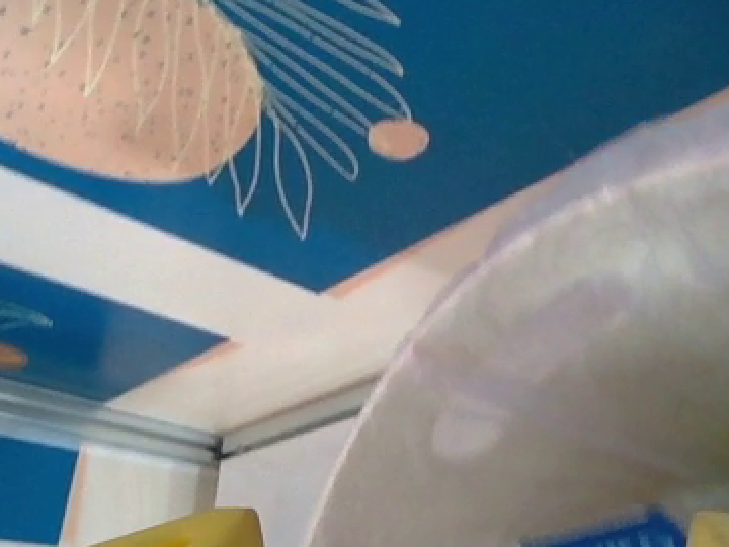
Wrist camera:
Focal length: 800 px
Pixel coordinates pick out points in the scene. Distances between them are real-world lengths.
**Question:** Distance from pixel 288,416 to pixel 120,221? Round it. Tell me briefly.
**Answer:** Roughly 36 cm in a straight line.

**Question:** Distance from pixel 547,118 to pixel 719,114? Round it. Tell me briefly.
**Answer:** Roughly 23 cm in a straight line.

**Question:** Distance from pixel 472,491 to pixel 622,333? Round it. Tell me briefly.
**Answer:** Roughly 7 cm in a straight line.

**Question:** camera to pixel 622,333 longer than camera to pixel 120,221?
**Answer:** No.

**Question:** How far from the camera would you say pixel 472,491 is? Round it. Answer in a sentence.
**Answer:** It's roughly 27 cm from the lens.

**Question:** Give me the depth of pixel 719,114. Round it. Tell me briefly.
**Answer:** 19 cm from the camera.

